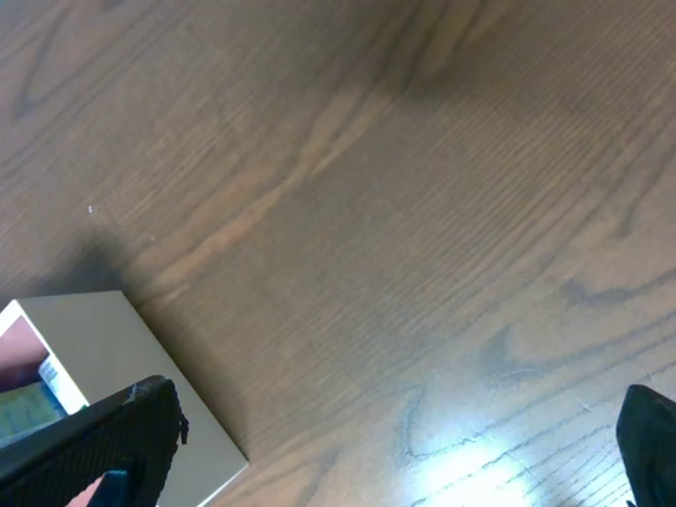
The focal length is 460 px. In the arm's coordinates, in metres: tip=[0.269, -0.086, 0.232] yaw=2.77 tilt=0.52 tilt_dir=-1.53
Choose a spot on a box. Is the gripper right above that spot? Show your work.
Box: at (79, 330)
Spot straight below the gripper: (470, 314)
Gap right in the image ~ -0.278 m
Gap up in the image ~ -0.012 m
Image right, in the arm's axes = (cos(yaw), sin(yaw)) = (cos(2.77), sin(2.77)) = (-0.932, 0.363)
Image up, in the arm's axes = (-sin(yaw), cos(yaw)) = (-0.363, -0.932)
Move = gap right * image right + gap up * image up = -0.278 * (-0.932, 0.363) + (-0.012) * (-0.363, -0.932) = (0.263, -0.090) m
New position = tip + move = (0.269, -0.086) + (0.263, -0.090) = (0.532, -0.176) m
Length of the move = sqrt(0.263**2 + (-0.090)**2) = 0.278 m
Lined up (within 0.02 m)? 0.278 >= 0.02, so no
